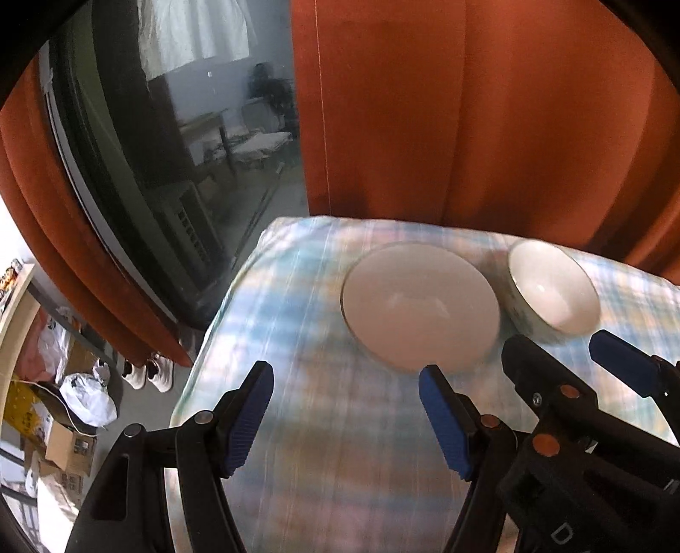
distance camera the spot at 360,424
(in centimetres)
about 18.8 centimetres

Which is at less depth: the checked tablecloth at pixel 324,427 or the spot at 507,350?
the spot at 507,350

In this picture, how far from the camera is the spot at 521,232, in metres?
about 0.334 metres

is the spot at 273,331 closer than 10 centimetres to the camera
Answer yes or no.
no

